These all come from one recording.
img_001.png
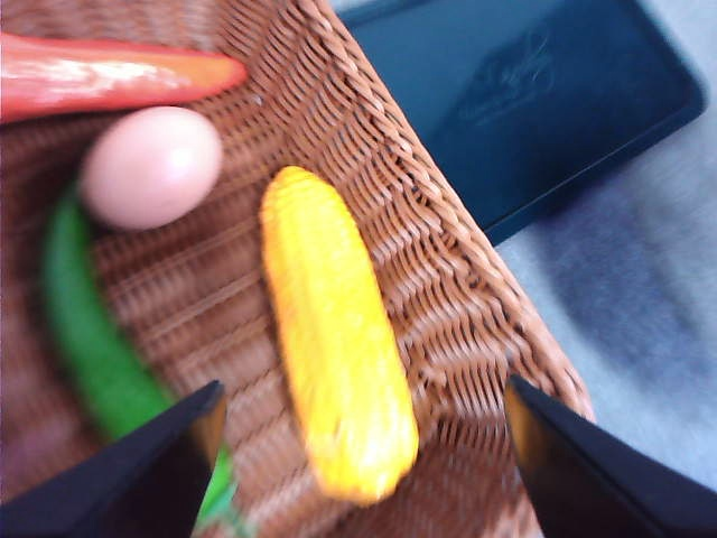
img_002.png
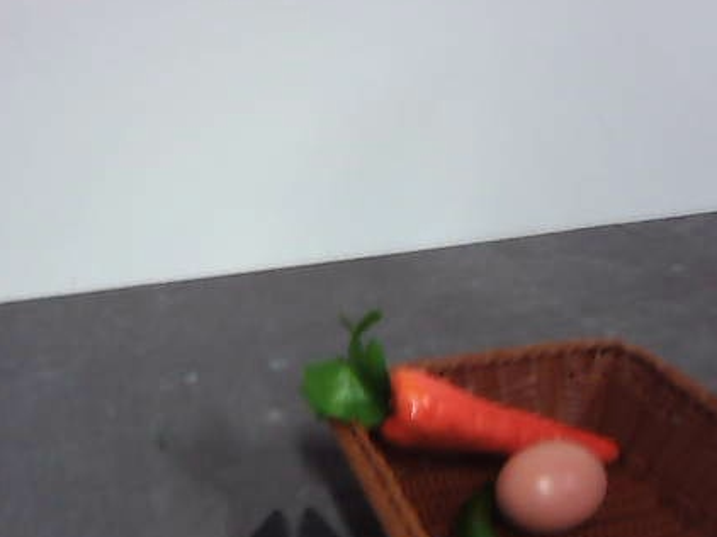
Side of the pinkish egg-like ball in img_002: right.
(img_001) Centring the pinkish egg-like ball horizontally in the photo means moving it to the right.
